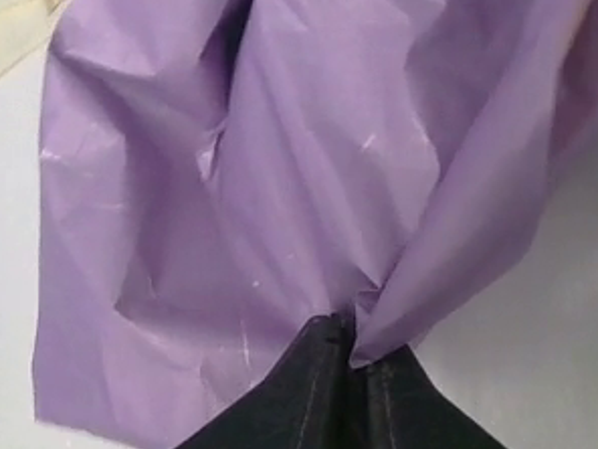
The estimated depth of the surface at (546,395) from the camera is 6 inches.
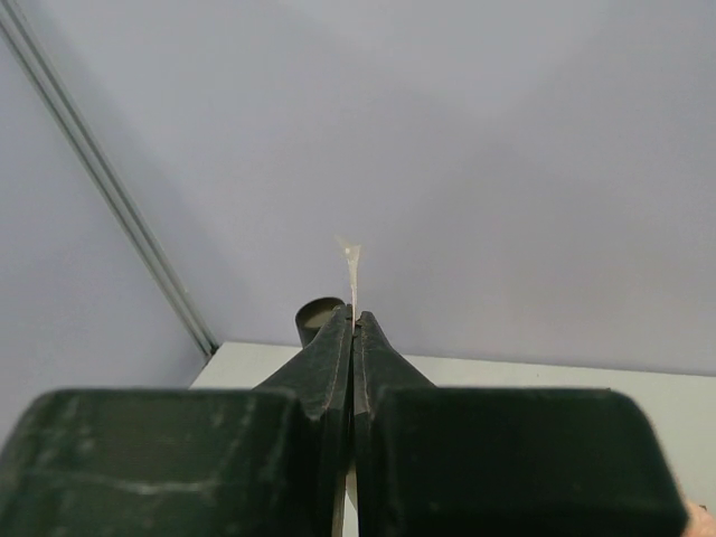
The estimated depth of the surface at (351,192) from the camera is 24 inches.
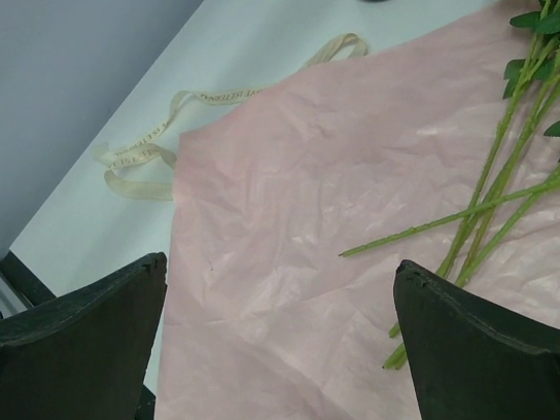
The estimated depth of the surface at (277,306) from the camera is 14 inches.
